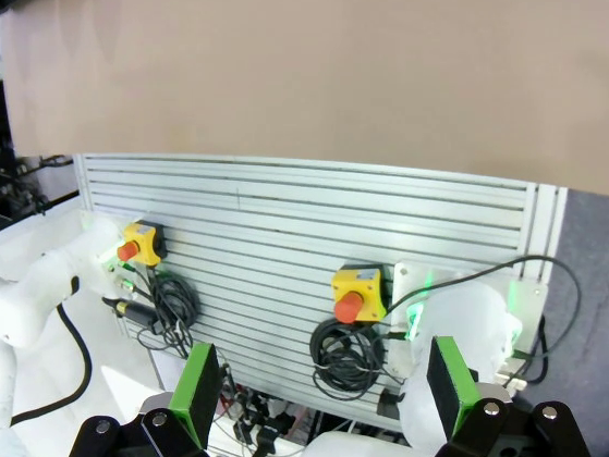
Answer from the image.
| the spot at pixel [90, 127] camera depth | 610 millimetres |
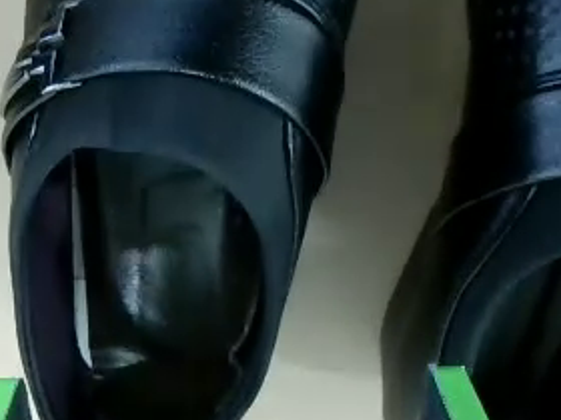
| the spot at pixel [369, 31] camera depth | 223 millimetres |
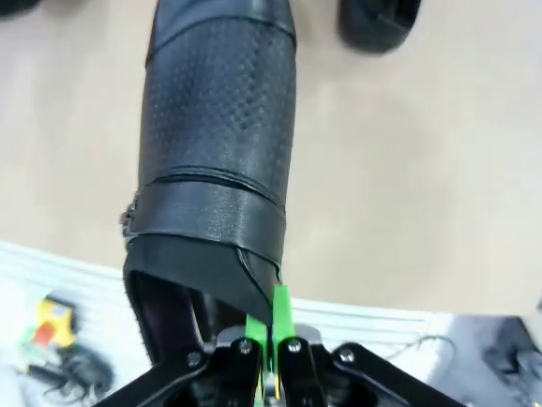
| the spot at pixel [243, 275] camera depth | 114 millimetres |
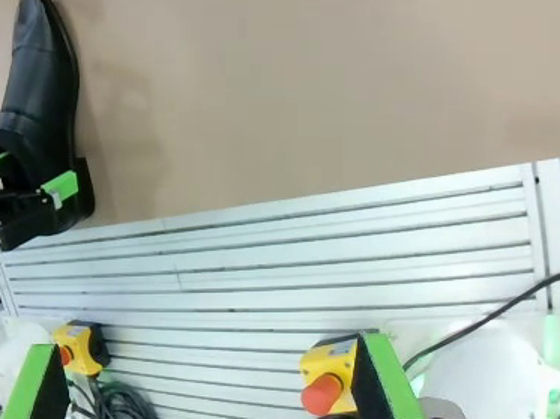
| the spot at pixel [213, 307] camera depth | 745 millimetres |
